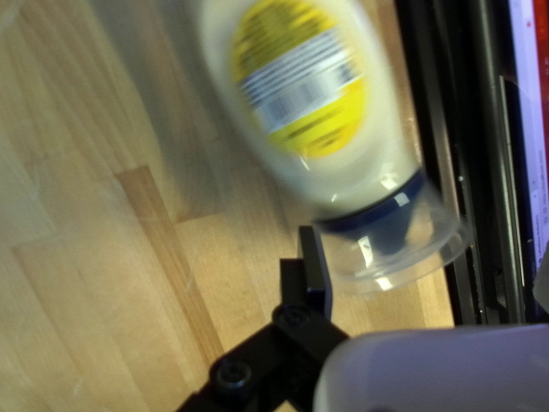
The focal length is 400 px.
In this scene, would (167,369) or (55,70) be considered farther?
(167,369)

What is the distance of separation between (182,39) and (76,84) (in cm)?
5.2

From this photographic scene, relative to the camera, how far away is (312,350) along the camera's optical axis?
0.309 ft

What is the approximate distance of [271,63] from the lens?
141 mm

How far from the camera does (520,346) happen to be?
0.252 feet

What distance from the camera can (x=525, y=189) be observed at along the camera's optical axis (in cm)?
18.1

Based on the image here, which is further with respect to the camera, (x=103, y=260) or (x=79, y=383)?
(x=79, y=383)

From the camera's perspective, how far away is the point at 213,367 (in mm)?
96

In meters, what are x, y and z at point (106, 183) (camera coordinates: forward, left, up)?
(0.193, 0.082, 0.011)

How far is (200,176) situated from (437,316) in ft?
0.49

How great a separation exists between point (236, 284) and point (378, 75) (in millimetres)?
124

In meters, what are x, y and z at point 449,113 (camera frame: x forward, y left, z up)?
(0.180, -0.078, 0.041)

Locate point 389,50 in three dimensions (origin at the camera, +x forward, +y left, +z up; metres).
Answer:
(0.179, -0.050, 0.068)

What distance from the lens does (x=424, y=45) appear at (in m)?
0.17

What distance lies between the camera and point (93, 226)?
7.85 inches

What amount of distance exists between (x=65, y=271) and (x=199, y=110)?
0.11 m

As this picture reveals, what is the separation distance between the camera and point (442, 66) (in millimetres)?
175

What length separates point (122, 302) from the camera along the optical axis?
21.3 cm

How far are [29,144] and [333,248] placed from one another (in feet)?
0.49

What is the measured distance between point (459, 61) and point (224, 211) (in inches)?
4.87

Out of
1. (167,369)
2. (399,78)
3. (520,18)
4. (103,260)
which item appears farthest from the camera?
(167,369)

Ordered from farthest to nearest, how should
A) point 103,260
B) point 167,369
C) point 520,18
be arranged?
point 167,369 → point 103,260 → point 520,18
